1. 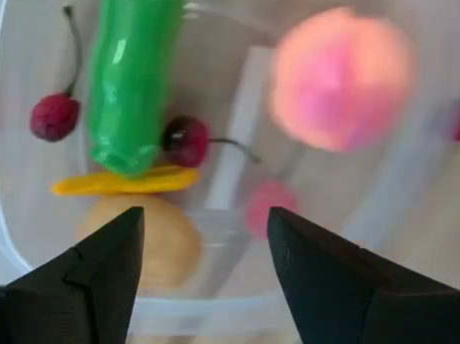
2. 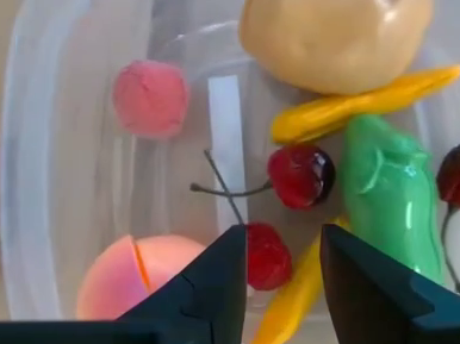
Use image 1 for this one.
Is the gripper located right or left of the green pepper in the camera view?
right

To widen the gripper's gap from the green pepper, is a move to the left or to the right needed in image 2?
left

